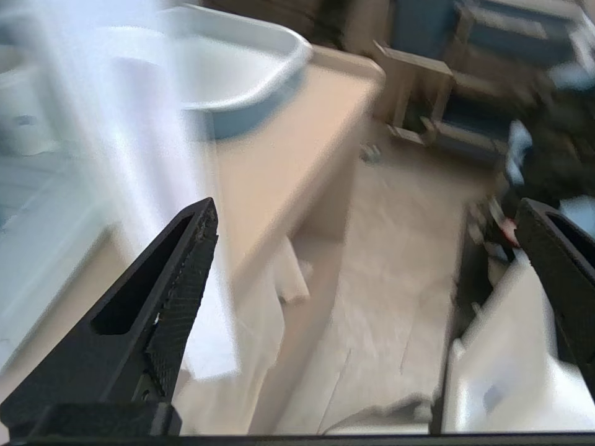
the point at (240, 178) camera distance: 59.4cm
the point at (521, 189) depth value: 57.1cm
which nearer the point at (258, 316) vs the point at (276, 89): the point at (276, 89)
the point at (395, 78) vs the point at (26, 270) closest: the point at (26, 270)
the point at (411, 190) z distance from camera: 191.6cm
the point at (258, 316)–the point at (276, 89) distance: 44.1cm
